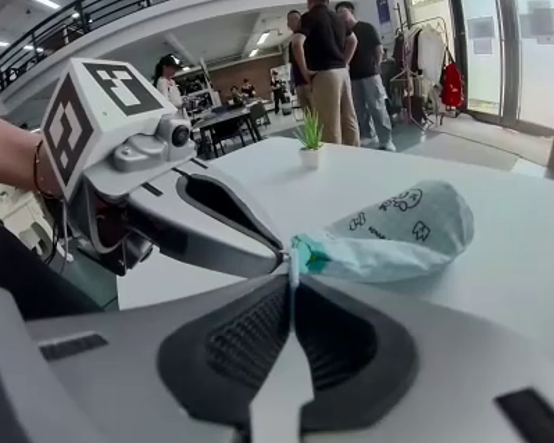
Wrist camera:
(1) Figure out whether the spot at (108,249) or the spot at (131,53) is nearer the camera.
Solution: The spot at (108,249).
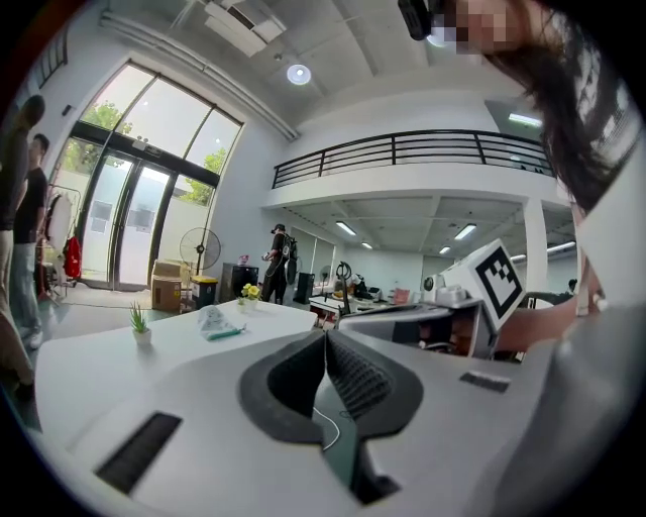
(2) Figure out whether the spot at (361,234) or the spot at (367,252) is nearer the camera.
Solution: The spot at (361,234).
